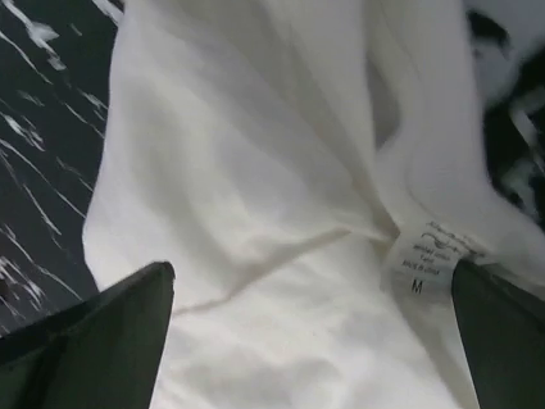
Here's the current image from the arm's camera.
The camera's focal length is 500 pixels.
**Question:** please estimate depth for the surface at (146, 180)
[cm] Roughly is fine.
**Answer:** The camera is 18 cm from the surface at (146, 180).

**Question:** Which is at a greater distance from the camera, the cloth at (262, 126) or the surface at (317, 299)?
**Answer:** The more distant is the surface at (317, 299).

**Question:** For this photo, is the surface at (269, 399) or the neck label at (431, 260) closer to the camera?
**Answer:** The neck label at (431, 260) sits closer.

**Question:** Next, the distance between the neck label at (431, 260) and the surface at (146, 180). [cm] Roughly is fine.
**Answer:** They're about 10 cm apart.

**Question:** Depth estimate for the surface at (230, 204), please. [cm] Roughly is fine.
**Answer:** I'd say 16 cm.

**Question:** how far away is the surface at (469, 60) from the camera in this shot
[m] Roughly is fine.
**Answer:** Its depth is about 0.11 m.

